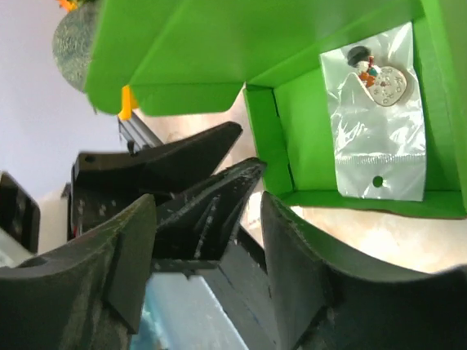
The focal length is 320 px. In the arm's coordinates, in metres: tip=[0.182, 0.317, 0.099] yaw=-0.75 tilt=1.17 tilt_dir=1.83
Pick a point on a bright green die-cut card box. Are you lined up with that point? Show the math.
Bright green die-cut card box: pixel (194, 28)
Spot straight below the gripper: (334, 171)
Gap right in the picture ≈ -0.001 m
Gap up in the picture ≈ 0.074 m
Picture right, in the arm's axes = (cos(yaw), sin(yaw)) = (cos(-0.75), sin(-0.75)) = (0.732, -0.682)
Picture up, in the arm's axes = (-sin(yaw), cos(yaw)) = (0.682, 0.732)
Move = gap right · picture right + gap up · picture up = -0.001 · (0.732, -0.682) + 0.074 · (0.682, 0.732) = (0.050, 0.055) m
Target = tip + move = (0.182, 0.317) + (0.050, 0.055) = (0.232, 0.372) m
Length of the move = √(0.050² + 0.055²) = 0.074 m
Lined up (within 0.02 m)? 0.074 ≥ 0.02, so no
